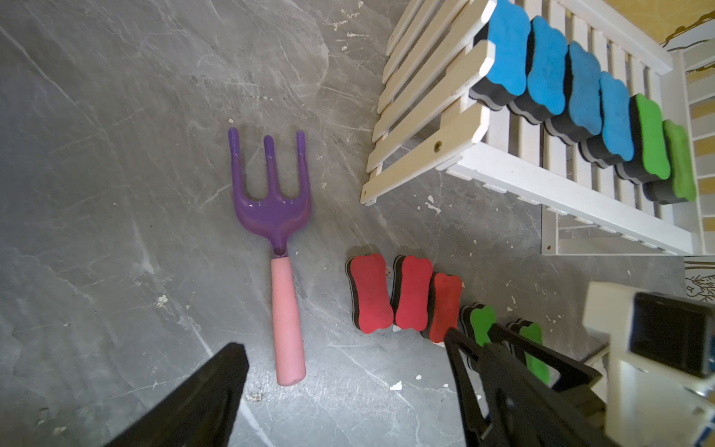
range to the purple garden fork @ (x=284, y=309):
8.7 inches.
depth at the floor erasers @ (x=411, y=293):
10.4 inches.
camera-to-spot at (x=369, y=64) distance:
12.3 inches.
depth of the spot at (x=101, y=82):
8.5 inches.
